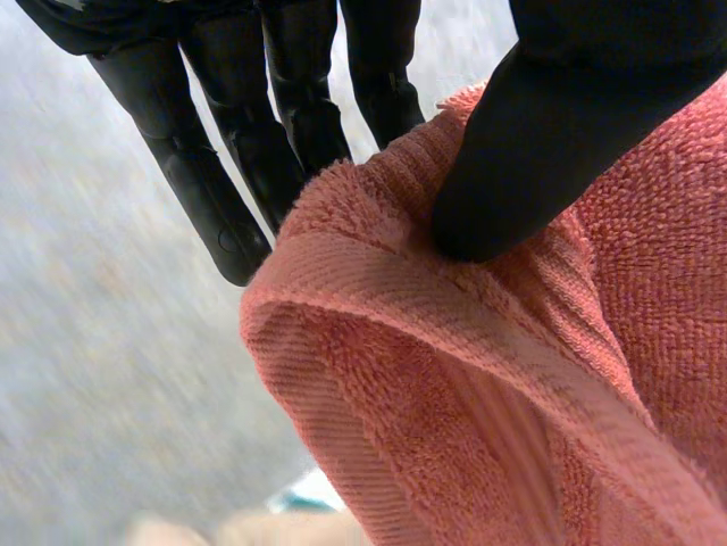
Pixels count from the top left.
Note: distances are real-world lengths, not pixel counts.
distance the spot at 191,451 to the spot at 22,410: 22.1 centimetres.
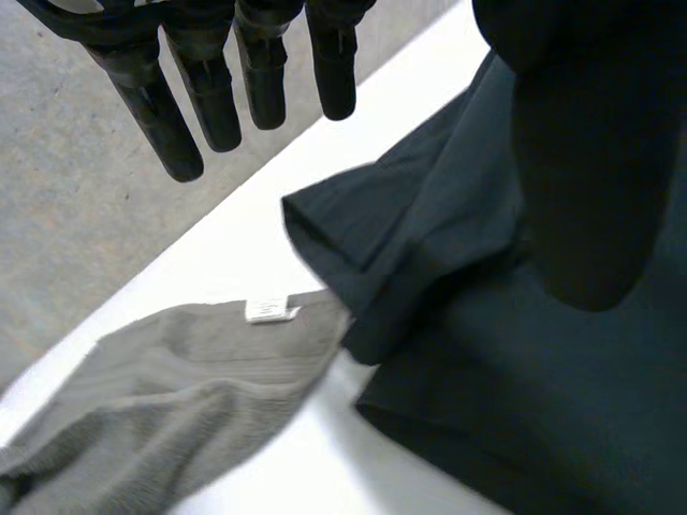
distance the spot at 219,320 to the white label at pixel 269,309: 7.5 centimetres.
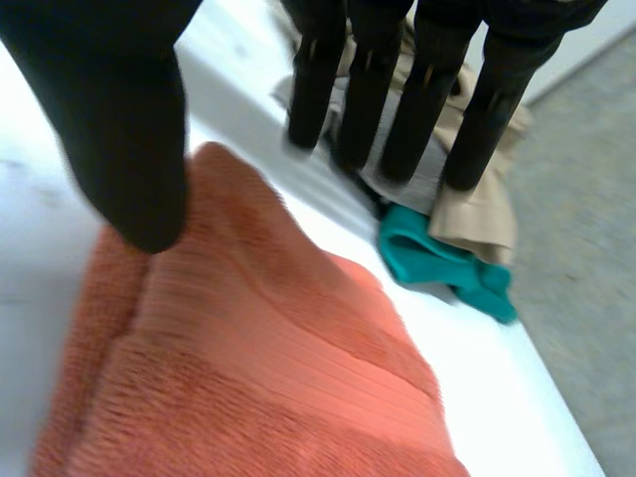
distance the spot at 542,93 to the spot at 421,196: 61.7 centimetres.
